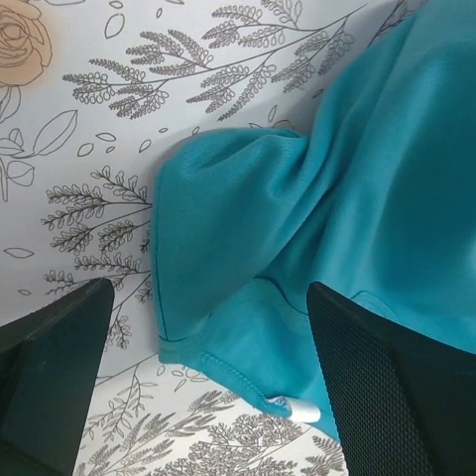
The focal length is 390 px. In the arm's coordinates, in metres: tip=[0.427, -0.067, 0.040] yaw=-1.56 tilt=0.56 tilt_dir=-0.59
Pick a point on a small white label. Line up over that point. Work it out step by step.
Small white label: at (304, 412)
Where the gripper would land: (199, 276)
Gap right in the picture ~ 0.058 m
Gap up in the picture ~ -0.092 m
Picture right, in the arm's axes = (cos(yaw), sin(yaw)) = (cos(-1.56), sin(-1.56)) = (0.011, -1.000)
Picture up, in the arm's axes = (-sin(yaw), cos(yaw)) = (1.000, 0.011)
Move = gap right * picture right + gap up * picture up = 0.058 * (0.011, -1.000) + (-0.092) * (1.000, 0.011) = (-0.091, -0.059) m
Target = tip + move = (0.427, -0.067) + (-0.091, -0.059) = (0.336, -0.126) m
Length of the move = sqrt((-0.091)**2 + (-0.059)**2) = 0.108 m
Lined up before moving (within 0.02 m)? 0.108 >= 0.02, so no
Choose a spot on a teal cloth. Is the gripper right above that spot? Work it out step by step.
Teal cloth: at (400, 207)
Where the gripper would land: (199, 276)
Gap right in the picture ~ 0.073 m
Gap up in the picture ~ 0.029 m
Picture right, in the arm's axes = (cos(yaw), sin(yaw)) = (cos(-1.56), sin(-1.56)) = (0.011, -1.000)
Picture up, in the arm's axes = (-sin(yaw), cos(yaw)) = (1.000, 0.011)
Move = gap right * picture right + gap up * picture up = 0.073 * (0.011, -1.000) + 0.029 * (1.000, 0.011) = (0.030, -0.073) m
Target = tip + move = (0.427, -0.067) + (0.030, -0.073) = (0.457, -0.140) m
Length of the move = sqrt(0.030**2 + (-0.073)**2) = 0.079 m
Lined up (within 0.02 m)? 0.079 >= 0.02, so no
